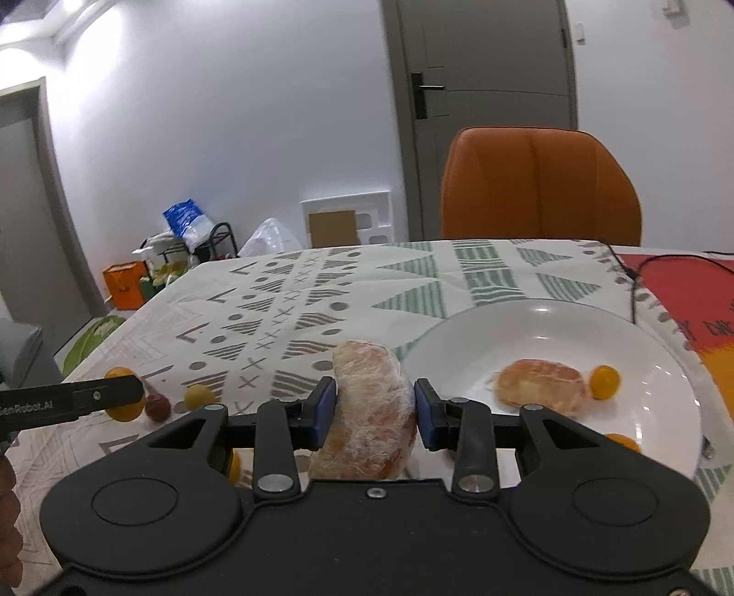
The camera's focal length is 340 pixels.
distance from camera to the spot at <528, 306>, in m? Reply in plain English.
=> In this image, the depth of the spot at <528, 306> is roughly 0.255m.
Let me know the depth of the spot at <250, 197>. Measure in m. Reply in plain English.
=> The depth of the spot at <250, 197> is 1.722m.
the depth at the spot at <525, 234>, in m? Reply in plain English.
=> From where the picture was taken, the spot at <525, 234> is about 0.683m away.
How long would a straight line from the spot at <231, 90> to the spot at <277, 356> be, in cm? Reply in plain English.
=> distance from the spot at <231, 90> to the spot at <277, 356> is roughly 175.0cm
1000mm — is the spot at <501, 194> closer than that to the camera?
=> yes
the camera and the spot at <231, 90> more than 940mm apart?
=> yes
